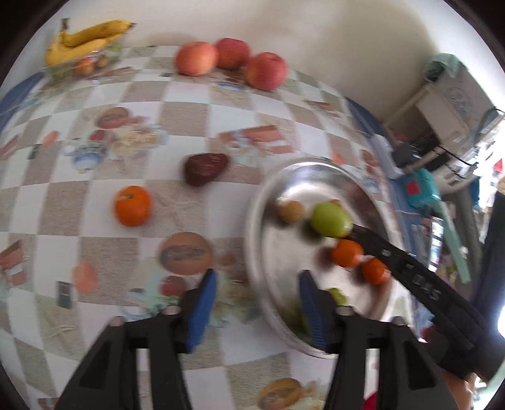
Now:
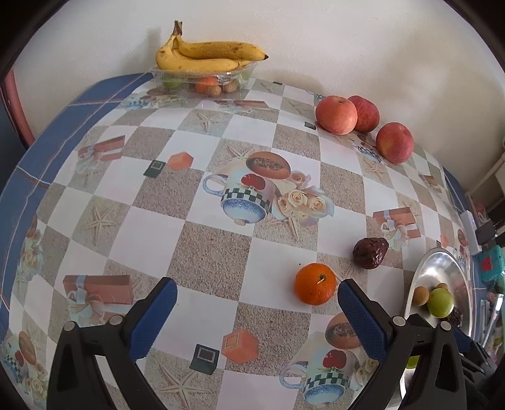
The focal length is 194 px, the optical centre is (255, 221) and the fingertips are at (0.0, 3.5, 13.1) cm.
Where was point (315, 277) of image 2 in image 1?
[120, 197]
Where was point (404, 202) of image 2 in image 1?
[266, 120]
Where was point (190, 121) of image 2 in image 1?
[63, 103]
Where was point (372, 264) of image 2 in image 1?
[199, 179]
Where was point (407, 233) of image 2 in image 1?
[269, 149]
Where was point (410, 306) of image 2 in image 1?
[259, 219]
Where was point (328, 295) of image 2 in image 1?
[140, 213]
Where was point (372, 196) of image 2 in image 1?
[220, 120]
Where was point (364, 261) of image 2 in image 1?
[191, 178]
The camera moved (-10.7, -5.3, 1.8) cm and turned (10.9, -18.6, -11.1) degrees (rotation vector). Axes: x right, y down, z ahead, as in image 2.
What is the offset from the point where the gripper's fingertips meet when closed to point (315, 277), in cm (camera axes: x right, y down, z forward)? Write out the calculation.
In image 1: (120, 197)
Lens distortion: too large to triangulate
Depth by eye ~ 14.5 cm
Right of the camera ~ 4.7 cm
Down from the camera ~ 4.5 cm
Offset = (right, down, depth) - fingertips = (4.7, 4.5, 14.5) - (0.0, 3.5, 13.1) = (4.7, 1.0, 1.4) cm
Between the fingers? maybe
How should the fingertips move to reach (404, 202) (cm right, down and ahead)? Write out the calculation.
In image 1: (266, 120)
Lens distortion: too large to triangulate
Depth by eye ~ 23.7 cm
Right of the camera ~ 23.2 cm
Down from the camera ~ -3.1 cm
Offset = (right, down, depth) - fingertips = (23.2, -3.1, 23.7) - (0.0, 3.5, 13.1) = (23.2, -6.6, 10.6) cm
Between the fingers? no
